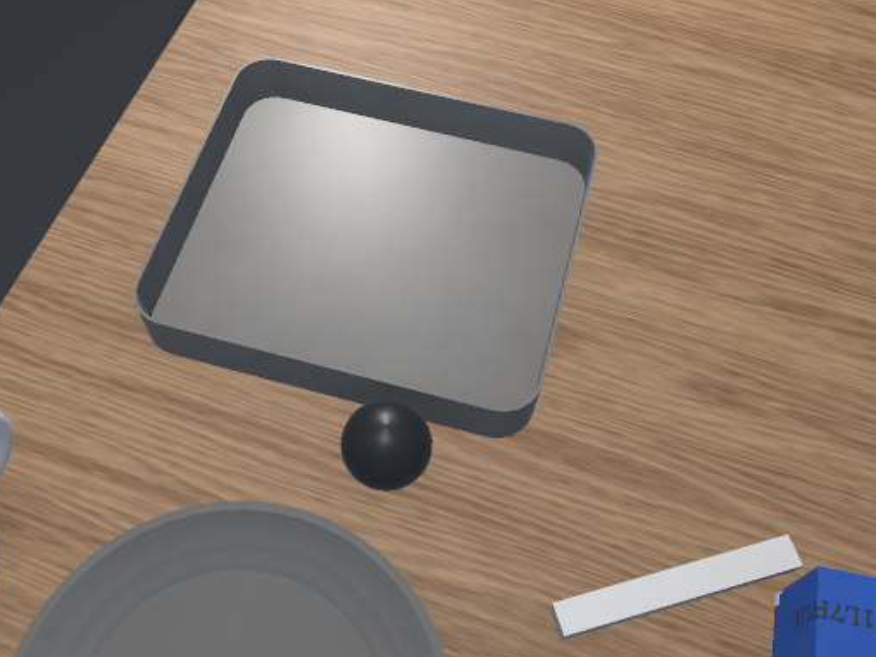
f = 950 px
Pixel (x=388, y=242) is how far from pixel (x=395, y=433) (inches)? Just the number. 5.4
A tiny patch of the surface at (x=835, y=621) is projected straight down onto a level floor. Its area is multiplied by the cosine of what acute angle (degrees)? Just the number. 0
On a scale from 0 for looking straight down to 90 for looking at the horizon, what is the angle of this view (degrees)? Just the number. 30
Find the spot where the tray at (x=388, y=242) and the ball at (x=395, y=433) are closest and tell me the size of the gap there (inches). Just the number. 0.2
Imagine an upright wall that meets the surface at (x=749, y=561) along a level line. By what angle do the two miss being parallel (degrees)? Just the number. 90
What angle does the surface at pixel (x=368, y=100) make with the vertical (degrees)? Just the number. 0
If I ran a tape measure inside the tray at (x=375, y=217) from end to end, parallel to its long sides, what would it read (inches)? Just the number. 7.9
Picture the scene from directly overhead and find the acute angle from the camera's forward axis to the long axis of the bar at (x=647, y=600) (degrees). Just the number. 68
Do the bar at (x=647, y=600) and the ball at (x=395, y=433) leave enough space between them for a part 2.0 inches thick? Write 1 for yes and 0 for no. 1
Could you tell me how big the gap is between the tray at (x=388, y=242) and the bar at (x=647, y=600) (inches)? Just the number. 3.3
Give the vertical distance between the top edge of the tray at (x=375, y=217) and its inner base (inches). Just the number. 1.2
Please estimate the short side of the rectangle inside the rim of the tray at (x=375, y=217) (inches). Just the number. 6.9
